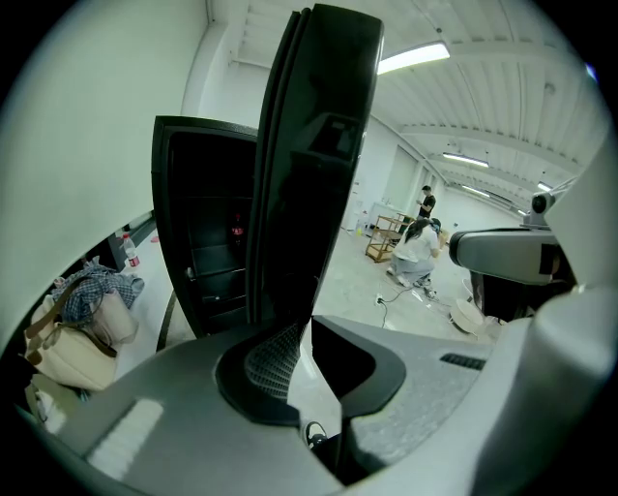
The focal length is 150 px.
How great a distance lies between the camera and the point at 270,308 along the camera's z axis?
11.0cm

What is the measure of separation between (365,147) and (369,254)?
7.847 ft

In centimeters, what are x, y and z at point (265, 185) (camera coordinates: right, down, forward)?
(-2.6, -3.8, 8.2)

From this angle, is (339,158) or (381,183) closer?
(339,158)

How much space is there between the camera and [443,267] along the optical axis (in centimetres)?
234.6

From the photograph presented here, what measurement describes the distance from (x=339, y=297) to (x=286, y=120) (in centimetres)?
146.0

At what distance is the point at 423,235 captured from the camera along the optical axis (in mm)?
1554

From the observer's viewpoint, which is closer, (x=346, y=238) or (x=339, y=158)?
(x=339, y=158)

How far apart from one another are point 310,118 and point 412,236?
201.5 cm

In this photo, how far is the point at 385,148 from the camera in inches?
116.42

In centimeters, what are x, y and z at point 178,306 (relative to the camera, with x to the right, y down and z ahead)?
(-97.7, 44.8, 83.7)

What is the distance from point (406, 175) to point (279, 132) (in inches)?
208.14

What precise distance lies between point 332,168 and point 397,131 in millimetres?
4453

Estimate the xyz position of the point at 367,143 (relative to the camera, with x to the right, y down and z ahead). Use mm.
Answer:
(1309, -2329, 2722)

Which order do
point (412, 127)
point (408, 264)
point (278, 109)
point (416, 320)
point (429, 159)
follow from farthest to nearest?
point (429, 159) → point (412, 127) → point (408, 264) → point (416, 320) → point (278, 109)

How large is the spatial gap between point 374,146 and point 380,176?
79.1cm

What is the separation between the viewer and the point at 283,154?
0.074 m

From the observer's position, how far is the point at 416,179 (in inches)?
154.56

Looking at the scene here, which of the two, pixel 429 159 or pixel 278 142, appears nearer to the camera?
pixel 278 142

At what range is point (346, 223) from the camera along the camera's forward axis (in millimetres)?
3392

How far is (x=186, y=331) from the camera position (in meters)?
0.716

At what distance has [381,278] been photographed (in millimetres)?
1848

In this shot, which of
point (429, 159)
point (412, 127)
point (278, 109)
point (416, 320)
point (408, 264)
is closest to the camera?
point (278, 109)
